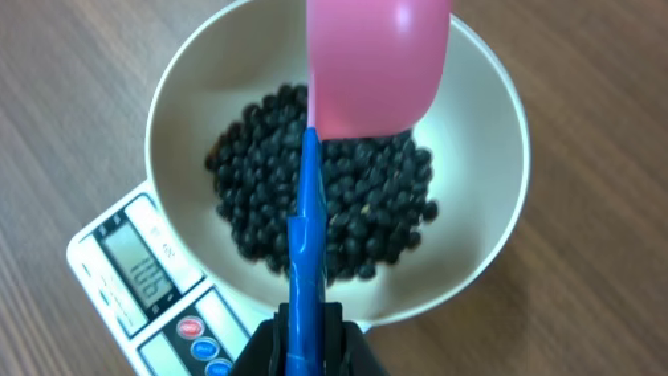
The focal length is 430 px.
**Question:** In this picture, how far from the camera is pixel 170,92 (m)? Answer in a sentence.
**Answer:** Pixel 170,92 is at a depth of 0.196 m.

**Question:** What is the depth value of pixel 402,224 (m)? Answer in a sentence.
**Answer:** From the viewpoint of this photo, pixel 402,224 is 0.238 m away.

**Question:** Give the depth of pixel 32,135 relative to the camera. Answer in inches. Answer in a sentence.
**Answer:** From where the picture was taken, pixel 32,135 is about 11.4 in away.

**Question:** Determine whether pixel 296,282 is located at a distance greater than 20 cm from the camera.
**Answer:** nope

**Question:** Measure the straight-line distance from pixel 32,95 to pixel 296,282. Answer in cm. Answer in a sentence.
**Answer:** The distance separating pixel 32,95 and pixel 296,282 is roughly 31.7 cm.

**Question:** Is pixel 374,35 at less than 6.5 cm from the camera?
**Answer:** nope

